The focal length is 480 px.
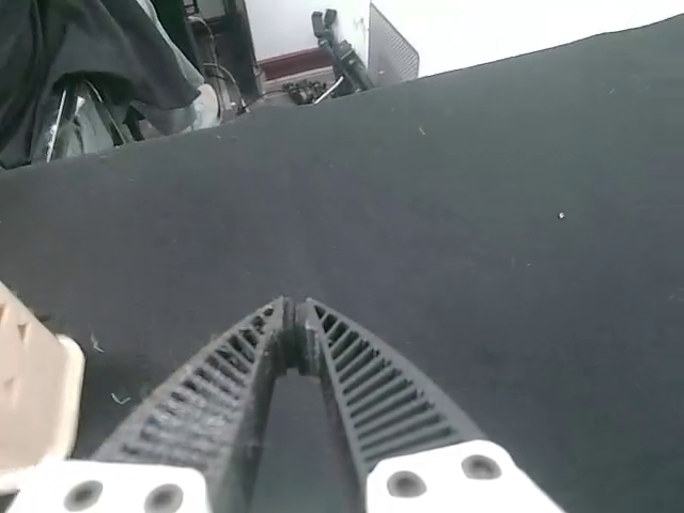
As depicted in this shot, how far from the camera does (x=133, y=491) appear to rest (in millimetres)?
73

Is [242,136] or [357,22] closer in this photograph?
[242,136]

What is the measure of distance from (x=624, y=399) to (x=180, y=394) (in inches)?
7.93

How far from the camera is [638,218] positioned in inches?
11.16

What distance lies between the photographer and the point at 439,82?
1.238 feet

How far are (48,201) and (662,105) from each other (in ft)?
1.42

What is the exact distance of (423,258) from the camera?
274 millimetres

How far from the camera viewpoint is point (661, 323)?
0.24 meters

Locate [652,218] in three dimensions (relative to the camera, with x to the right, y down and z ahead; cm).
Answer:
(17.6, -2.2, 28.3)

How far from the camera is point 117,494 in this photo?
2.84 inches

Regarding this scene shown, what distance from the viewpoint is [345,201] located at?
305 mm

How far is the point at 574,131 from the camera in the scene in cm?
33.6

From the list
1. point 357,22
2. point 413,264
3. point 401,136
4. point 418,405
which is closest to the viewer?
point 418,405

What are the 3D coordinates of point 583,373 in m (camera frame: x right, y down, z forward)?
(0.108, 0.054, 0.226)

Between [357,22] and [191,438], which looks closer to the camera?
[191,438]

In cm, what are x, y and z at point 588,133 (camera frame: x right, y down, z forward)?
(16.3, -8.6, 33.4)

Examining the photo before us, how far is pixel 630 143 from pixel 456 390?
0.22m

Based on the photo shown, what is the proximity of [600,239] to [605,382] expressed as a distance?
0.290ft

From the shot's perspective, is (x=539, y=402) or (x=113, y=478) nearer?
(x=113, y=478)

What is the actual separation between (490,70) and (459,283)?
0.693 feet

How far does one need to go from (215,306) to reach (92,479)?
191 mm

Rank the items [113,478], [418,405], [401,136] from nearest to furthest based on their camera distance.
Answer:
[113,478], [418,405], [401,136]

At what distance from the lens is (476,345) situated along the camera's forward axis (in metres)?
0.24
